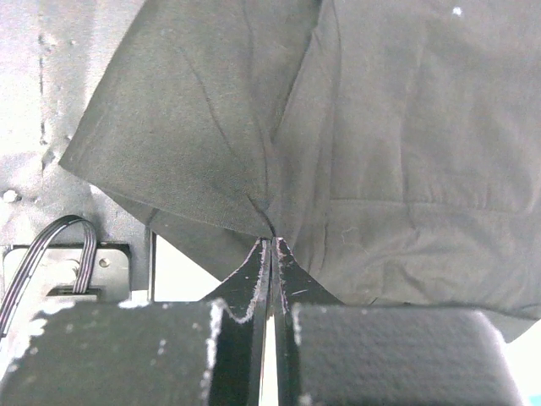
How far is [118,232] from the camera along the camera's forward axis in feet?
0.695

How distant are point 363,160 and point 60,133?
204 mm

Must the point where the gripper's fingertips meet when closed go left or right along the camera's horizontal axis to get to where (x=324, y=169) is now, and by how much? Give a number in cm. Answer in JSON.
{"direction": "right", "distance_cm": 3.8}

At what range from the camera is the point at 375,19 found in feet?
0.775

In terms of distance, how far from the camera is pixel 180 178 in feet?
0.688

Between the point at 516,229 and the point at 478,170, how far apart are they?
0.270ft

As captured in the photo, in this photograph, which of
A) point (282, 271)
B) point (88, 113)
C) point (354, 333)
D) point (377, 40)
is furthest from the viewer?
point (377, 40)

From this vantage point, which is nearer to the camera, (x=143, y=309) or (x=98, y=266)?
(x=143, y=309)

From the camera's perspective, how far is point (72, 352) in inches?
1.24

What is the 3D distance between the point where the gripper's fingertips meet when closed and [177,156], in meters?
0.094

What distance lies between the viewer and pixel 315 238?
9.64 inches

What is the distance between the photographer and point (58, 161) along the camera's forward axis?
0.193 meters

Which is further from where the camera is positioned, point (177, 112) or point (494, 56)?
point (494, 56)

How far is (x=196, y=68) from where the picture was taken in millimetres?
206

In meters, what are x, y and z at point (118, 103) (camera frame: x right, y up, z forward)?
(-0.092, 0.056, 0.196)

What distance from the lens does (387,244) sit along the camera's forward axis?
260 mm

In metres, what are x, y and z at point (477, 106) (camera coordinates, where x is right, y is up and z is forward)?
(0.163, 0.074, 0.265)

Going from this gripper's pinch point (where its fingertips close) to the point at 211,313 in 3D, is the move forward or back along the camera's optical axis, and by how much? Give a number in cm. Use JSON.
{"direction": "back", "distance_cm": 11.5}

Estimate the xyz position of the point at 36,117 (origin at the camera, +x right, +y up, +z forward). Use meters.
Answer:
(-0.135, 0.046, 0.187)

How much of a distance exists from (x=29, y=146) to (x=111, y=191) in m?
0.050

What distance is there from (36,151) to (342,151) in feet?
0.648

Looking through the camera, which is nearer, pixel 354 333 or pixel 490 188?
pixel 354 333

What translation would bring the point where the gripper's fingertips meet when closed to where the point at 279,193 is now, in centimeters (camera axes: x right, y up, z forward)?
(0.5, 2.1, 7.9)

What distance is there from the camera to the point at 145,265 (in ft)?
0.731

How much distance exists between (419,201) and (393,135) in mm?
60

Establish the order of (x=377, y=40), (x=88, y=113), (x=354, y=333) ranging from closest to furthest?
1. (x=354, y=333)
2. (x=88, y=113)
3. (x=377, y=40)

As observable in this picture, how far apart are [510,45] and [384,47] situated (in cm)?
11.1
